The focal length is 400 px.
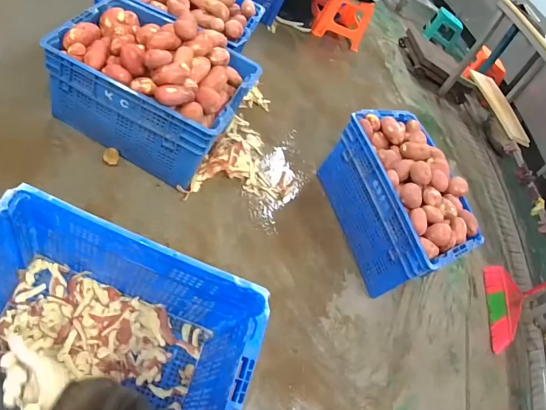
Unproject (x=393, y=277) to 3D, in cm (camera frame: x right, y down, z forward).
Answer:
(40.4, 22.8, 122.8)

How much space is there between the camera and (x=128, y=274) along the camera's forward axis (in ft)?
2.796

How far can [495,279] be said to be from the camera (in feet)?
5.366

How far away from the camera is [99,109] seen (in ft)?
3.318

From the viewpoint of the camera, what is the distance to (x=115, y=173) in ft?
3.620

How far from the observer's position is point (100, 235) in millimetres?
734

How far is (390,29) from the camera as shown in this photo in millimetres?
2737

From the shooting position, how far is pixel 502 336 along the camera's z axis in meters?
1.442

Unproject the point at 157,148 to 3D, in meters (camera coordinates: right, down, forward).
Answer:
(-0.314, -0.157, 1.043)

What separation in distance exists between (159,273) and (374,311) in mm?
793

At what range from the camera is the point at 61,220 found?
0.725 metres

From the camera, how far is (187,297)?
87.1 cm

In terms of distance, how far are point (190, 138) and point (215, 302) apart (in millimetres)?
418

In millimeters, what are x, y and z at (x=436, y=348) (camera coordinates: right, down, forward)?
(649, 517, 1326)

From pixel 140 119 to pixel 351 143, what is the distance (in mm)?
690
